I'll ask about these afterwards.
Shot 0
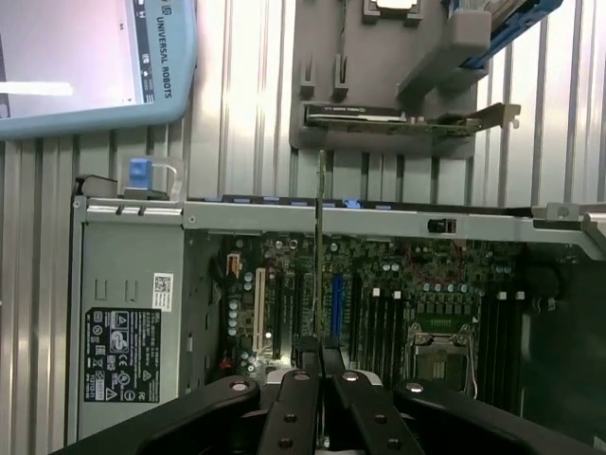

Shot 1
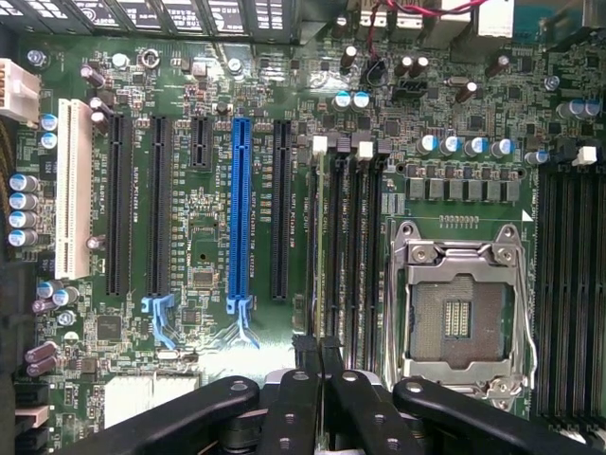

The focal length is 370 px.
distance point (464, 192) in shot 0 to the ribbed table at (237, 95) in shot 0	27.8 cm
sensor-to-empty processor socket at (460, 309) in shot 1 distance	19.8 cm
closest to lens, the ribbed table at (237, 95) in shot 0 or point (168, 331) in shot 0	point (168, 331) in shot 0
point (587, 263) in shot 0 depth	32.0 cm
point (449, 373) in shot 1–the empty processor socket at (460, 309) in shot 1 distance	3.5 cm
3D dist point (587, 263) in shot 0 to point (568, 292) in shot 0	3.8 cm
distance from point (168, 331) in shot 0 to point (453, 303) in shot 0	29.9 cm
